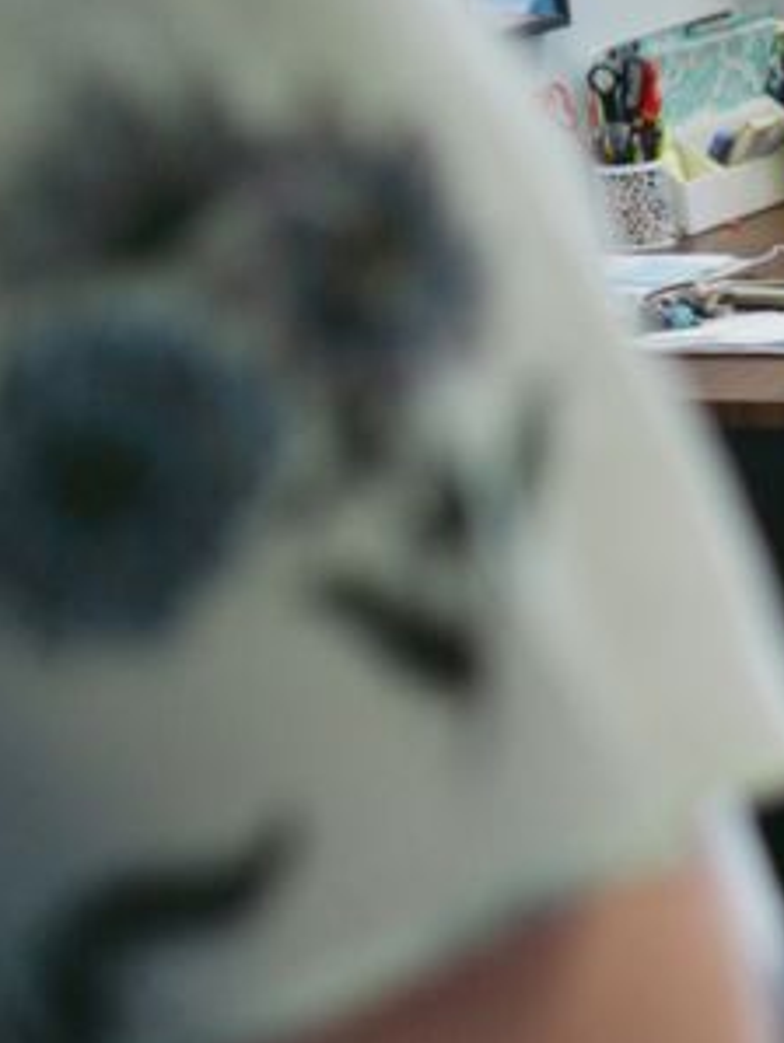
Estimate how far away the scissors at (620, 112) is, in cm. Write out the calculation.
Edge pixels: (621, 44), (629, 166)
Physical span parallel to the image plane: about 15.7 cm
Apparent span = sqrt((629 - 621)^2 + (166 - 44)^2) = 122 px
Focal length: about 3170 px
Depth = focal length * physical span / apparent span = 3170 * 15.7 / 122 = 407.9 cm
